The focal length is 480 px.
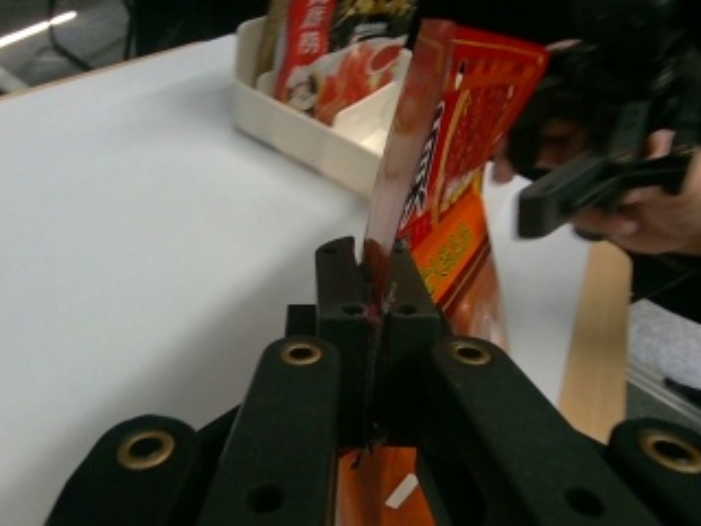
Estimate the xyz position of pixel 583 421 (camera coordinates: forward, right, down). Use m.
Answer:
(0.349, 0.165, 0.113)

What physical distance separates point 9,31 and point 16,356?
200.4 cm

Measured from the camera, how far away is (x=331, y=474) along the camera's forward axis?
5.4cm

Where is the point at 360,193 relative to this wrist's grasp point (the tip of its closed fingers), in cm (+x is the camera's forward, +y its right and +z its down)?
(31.8, 0.7, -7.0)

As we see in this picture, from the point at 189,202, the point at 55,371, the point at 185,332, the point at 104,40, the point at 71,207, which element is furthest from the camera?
the point at 104,40

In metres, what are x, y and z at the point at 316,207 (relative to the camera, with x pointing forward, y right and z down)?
(0.406, -0.030, -0.048)

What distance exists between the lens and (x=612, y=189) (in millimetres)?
214

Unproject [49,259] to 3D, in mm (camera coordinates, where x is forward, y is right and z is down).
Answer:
(286, -191, -2)

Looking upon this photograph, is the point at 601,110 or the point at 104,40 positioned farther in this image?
the point at 104,40

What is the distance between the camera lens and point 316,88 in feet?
1.390

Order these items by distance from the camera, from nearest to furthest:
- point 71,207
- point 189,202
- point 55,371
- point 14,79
point 55,371 → point 71,207 → point 189,202 → point 14,79

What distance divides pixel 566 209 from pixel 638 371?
54.43 inches

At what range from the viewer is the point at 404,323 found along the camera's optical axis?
8.0cm

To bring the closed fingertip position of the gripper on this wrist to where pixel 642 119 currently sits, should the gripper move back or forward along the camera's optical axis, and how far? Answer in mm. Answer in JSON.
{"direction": "forward", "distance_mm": 110}

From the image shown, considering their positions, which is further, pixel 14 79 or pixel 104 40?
pixel 104 40

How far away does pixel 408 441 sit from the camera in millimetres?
85

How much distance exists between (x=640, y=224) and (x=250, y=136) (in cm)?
32.9

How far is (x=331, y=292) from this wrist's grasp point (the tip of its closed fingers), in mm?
25

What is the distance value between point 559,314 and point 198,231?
0.295m

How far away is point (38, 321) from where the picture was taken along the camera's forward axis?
255mm

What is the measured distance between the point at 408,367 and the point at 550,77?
23.8cm

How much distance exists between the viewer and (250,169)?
1.370ft

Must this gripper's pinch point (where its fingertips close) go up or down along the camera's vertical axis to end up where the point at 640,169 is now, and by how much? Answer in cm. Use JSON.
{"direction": "up", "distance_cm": 4.7}

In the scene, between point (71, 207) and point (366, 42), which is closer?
point (71, 207)

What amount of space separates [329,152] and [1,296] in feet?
0.879

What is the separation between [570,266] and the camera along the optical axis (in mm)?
457

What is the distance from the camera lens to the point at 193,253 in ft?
1.074
